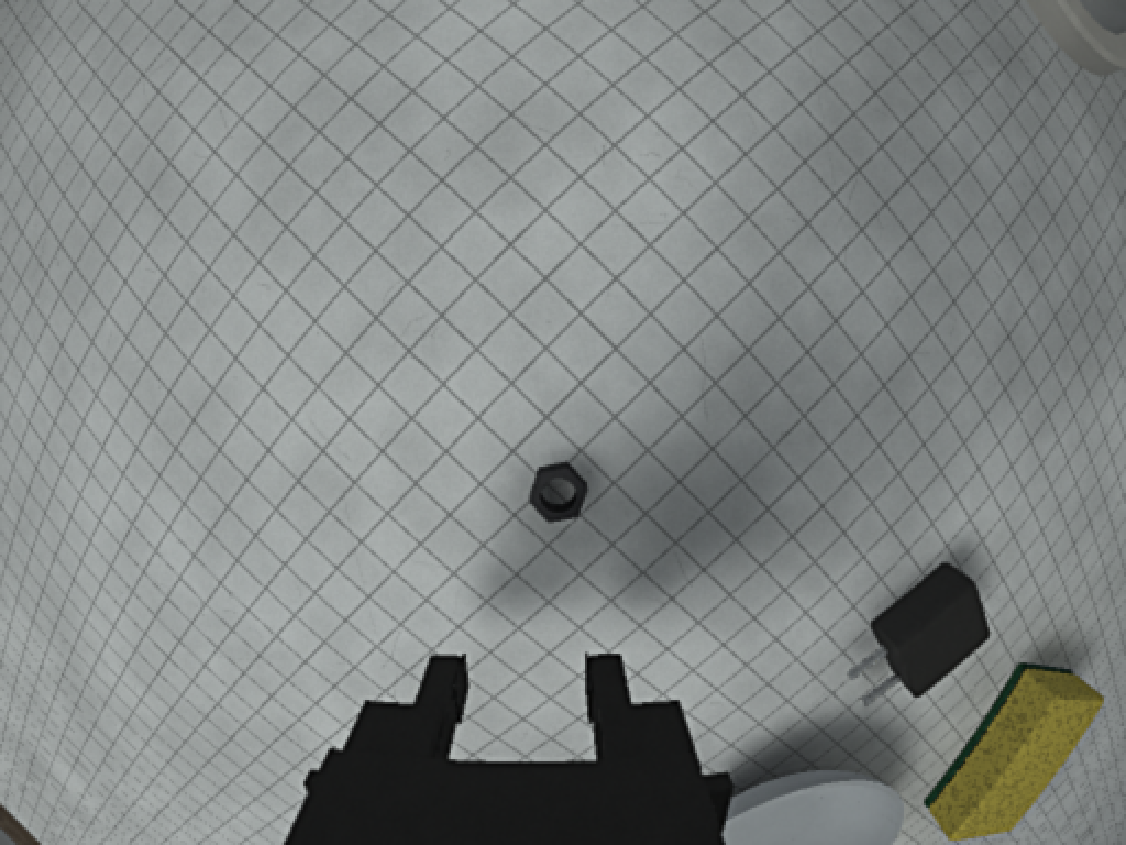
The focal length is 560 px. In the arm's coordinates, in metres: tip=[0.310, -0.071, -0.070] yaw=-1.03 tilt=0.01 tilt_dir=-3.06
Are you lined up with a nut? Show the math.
Nut: pixel (550, 507)
Where the gripper would land: (529, 625)
Offset right in the picture ≈ 0.008 m
Offset up in the picture ≈ 0.045 m
Picture right, in the arm's axes = (cos(yaw), sin(yaw)) = (cos(-1.03), sin(-1.03)) = (0.515, -0.857)
Picture up, in the arm's axes = (-sin(yaw), cos(yaw)) = (0.857, 0.515)
Move = offset right · picture right + offset up · picture up = 0.008 · (0.515, -0.857) + 0.045 · (0.857, 0.515) = (0.043, 0.016) m
Goal = tip + move = (0.310, -0.071) + (0.043, 0.016) = (0.353, -0.055) m
Length of the move = √(0.043² + 0.016²) = 0.046 m
Lined up (within 0.02 m)? 0.046 ≥ 0.02, so no
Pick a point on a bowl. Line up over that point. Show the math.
Bowl: pixel (817, 810)
Where the gripper would land: (529, 625)
Offset right in the picture ≈ 0.133 m
Offset up in the picture ≈ -0.121 m
Picture right, in the arm's axes = (cos(yaw), sin(yaw)) = (cos(-1.03), sin(-1.03)) = (0.515, -0.857)
Picture up, in the arm's axes = (-sin(yaw), cos(yaw)) = (0.857, 0.515)
Move = offset right · picture right + offset up · picture up = 0.133 · (0.515, -0.857) + (-0.121) · (0.857, 0.515) = (-0.035, -0.176) m
Goal = tip + move = (0.310, -0.071) + (-0.035, -0.176) = (0.275, -0.247) m
Length of the move = √((-0.035)² + (-0.176)²) = 0.179 m
Lined up to begin with (within 0.02 m)? 0.179 ≥ 0.02, so no
